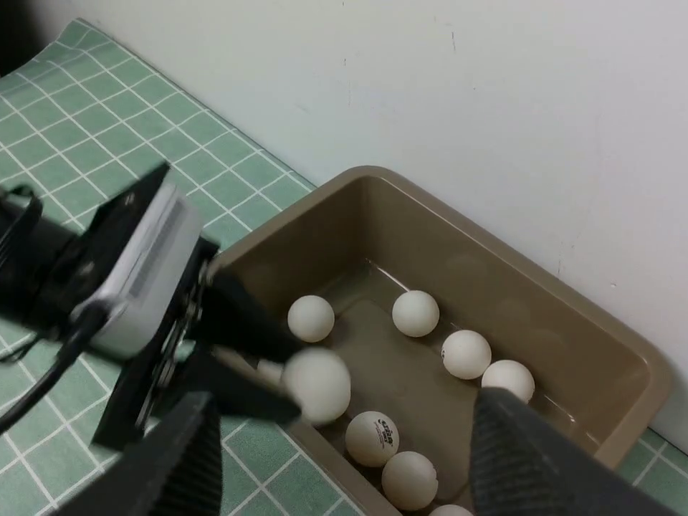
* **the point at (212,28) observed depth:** 0.67 m
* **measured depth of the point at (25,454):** 0.50 m
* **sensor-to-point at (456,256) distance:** 0.55 m
